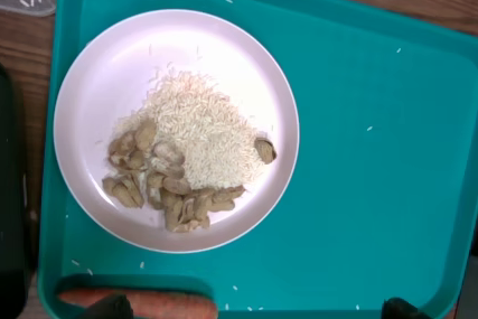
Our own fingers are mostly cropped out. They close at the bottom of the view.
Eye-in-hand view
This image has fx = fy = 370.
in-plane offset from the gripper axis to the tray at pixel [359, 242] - Right: 4.1 inches / down: 5.6 inches.
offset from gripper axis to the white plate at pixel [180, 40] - Left: 2.3 inches / up: 1.9 inches.
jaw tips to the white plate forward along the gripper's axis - 9.0 inches.
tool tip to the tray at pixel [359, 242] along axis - 9.1 inches.
